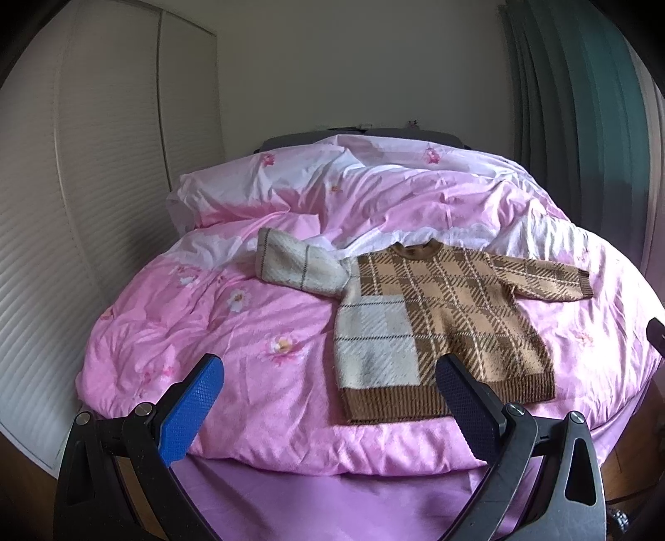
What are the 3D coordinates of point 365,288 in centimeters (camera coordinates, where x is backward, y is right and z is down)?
(-50.2, 7.2, 1.2)

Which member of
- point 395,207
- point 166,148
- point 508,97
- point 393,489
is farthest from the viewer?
point 508,97

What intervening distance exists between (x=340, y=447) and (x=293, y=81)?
8.593 feet

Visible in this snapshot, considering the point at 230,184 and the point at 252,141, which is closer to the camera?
the point at 230,184

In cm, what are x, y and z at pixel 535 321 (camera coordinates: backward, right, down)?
(-39.4, 42.3, 8.2)

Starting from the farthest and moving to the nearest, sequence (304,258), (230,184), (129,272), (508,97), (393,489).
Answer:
(508,97) → (129,272) → (230,184) → (304,258) → (393,489)

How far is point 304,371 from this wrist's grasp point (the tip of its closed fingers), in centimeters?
24.5

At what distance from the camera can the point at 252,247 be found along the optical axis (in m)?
0.69

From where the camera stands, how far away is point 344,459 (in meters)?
0.26

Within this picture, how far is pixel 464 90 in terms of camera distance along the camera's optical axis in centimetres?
168.0

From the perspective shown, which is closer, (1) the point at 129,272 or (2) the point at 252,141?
(1) the point at 129,272

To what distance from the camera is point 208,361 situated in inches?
3.85

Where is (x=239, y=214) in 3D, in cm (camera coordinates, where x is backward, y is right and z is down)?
(-80.7, -30.2, -22.7)

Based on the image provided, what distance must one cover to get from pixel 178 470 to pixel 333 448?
0.835 feet

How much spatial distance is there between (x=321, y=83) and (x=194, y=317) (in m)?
2.34

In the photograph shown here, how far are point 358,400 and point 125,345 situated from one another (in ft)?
1.61

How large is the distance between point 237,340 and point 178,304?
242mm

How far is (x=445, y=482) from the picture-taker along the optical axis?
0.25 m

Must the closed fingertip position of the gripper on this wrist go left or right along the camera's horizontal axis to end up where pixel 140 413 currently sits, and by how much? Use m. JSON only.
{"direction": "left", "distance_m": 0.063}

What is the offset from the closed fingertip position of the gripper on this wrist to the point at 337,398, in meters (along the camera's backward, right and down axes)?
(-0.184, 0.012, 0.118)

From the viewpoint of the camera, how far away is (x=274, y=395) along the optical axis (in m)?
0.33

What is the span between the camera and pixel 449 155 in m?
0.73

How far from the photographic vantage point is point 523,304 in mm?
436

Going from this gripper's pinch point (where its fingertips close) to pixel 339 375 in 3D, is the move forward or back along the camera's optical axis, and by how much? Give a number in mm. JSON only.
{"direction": "forward", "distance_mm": 199}

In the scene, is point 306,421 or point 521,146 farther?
point 521,146

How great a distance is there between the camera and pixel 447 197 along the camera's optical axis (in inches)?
25.43

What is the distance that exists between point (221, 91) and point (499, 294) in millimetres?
2783
